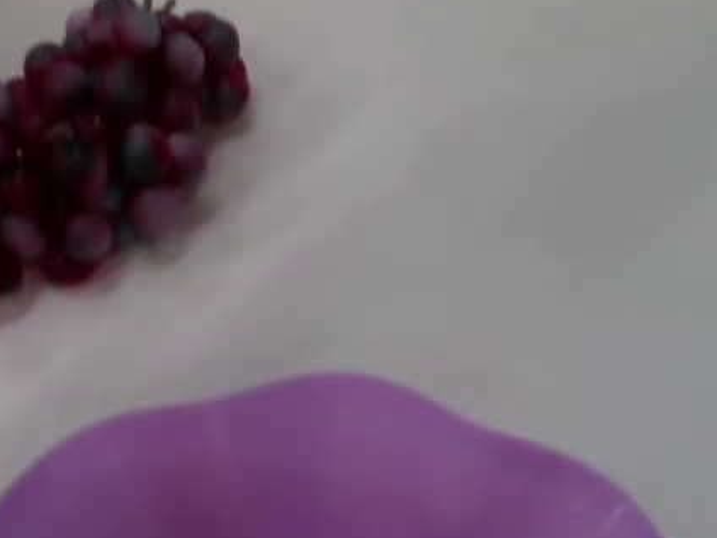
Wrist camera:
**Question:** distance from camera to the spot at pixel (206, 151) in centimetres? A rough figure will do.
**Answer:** 42 centimetres.

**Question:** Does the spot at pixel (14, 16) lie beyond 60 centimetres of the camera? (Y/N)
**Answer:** N.

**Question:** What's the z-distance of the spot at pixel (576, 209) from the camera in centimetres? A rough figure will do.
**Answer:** 38 centimetres.

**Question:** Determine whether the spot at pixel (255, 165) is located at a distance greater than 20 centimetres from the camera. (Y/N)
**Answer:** Y.

